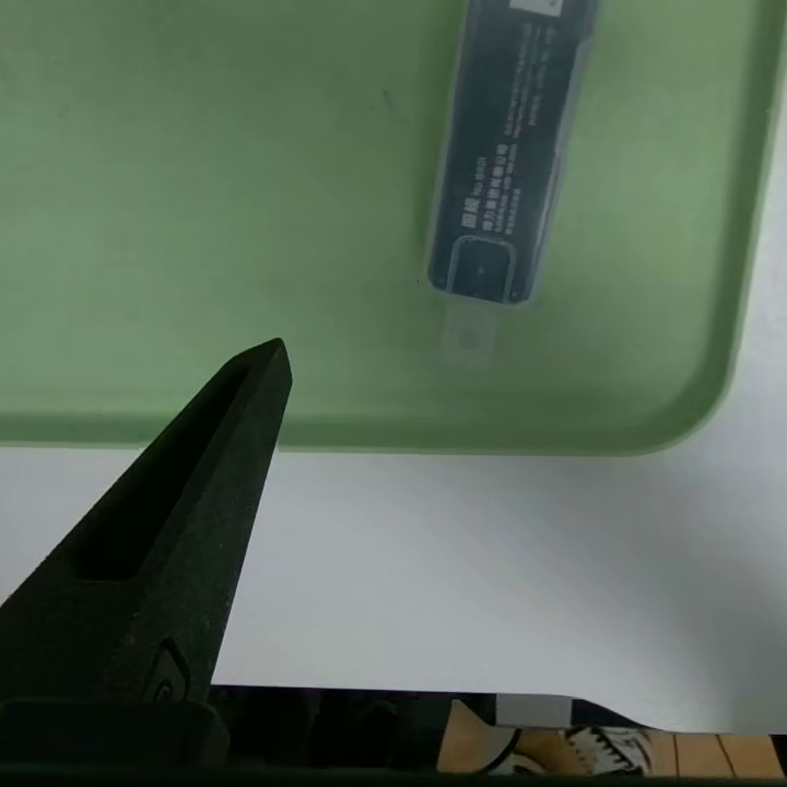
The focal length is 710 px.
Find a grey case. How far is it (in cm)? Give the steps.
Location: (509, 164)
Endpoints: (449, 131), (560, 155)
Apparent size = √((560 - 449)² + (155 - 131)²) = 114 px
Actual size ≈ 3.2 cm
Distance from the camera = focal length × actual size / apparent size = 710 × 3.2 / 114 = 19.9 cm
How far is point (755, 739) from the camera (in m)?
0.339
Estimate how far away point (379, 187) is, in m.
0.219
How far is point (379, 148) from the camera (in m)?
0.213
